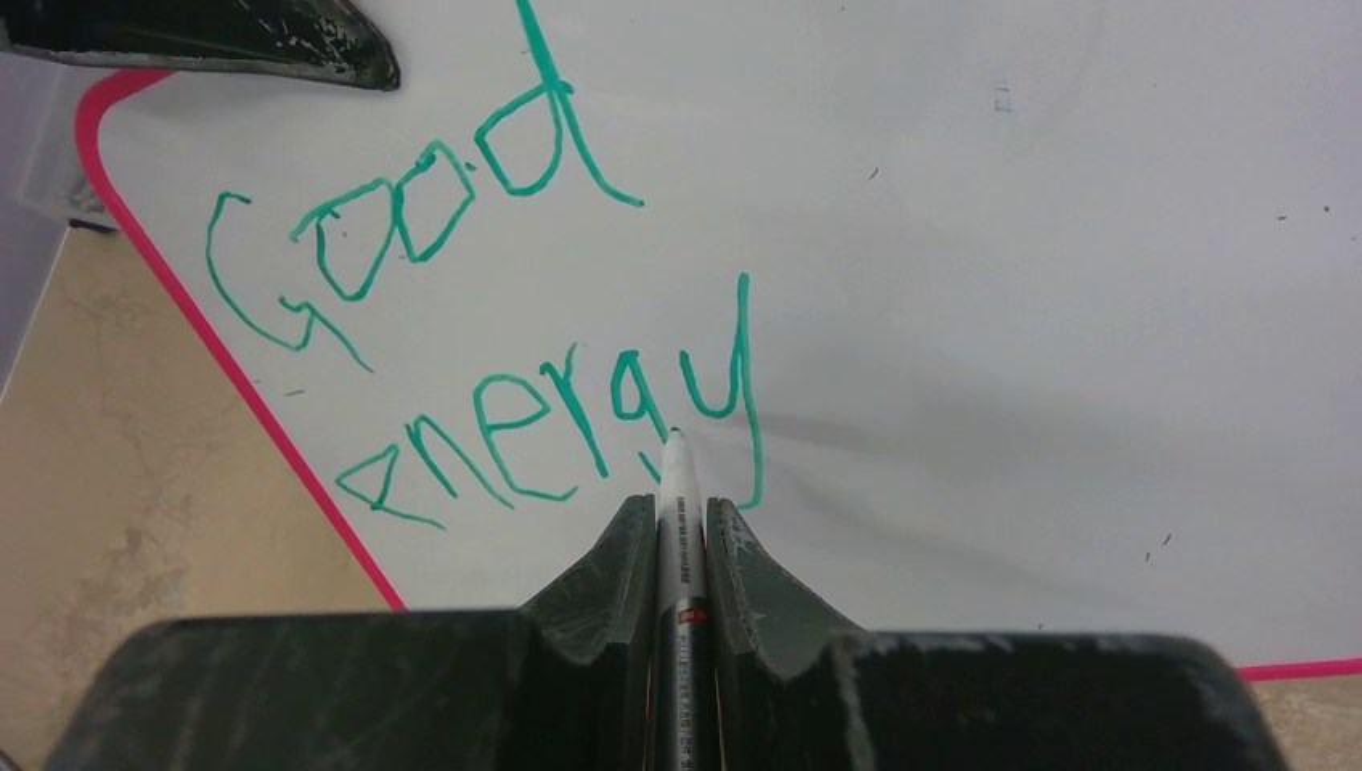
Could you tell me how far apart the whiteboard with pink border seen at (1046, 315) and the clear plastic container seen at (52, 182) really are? Approximately 0.613 metres.
